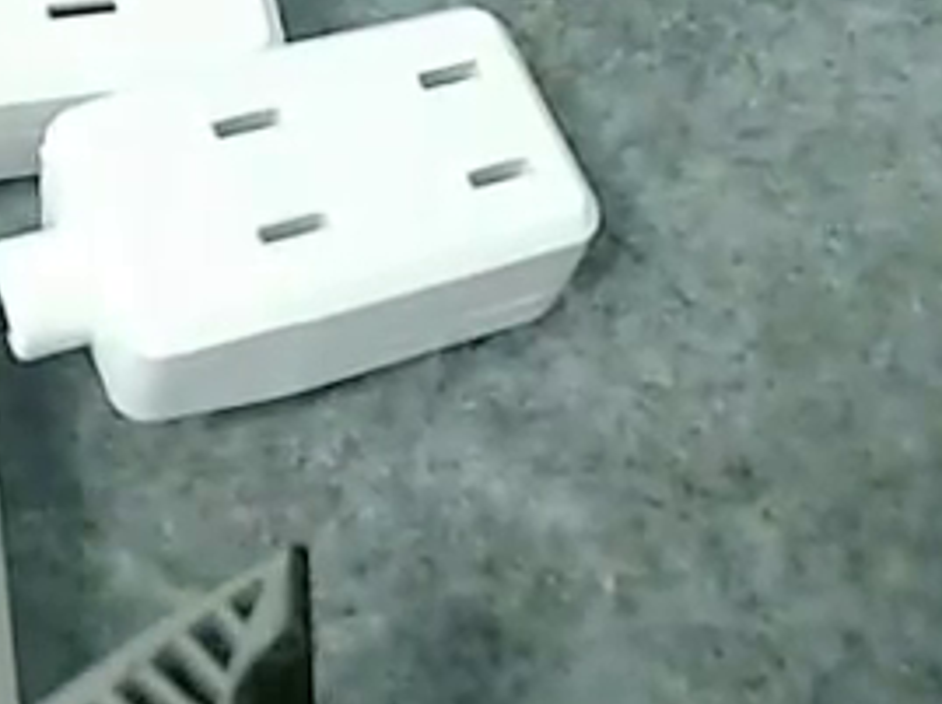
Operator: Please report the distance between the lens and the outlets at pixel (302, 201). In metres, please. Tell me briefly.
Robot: Approximately 0.152 m.
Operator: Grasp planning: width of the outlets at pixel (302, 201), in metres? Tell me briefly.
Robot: The outlets at pixel (302, 201): about 0.034 m.
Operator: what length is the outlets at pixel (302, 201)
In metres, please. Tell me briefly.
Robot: 0.057 m, roughly.
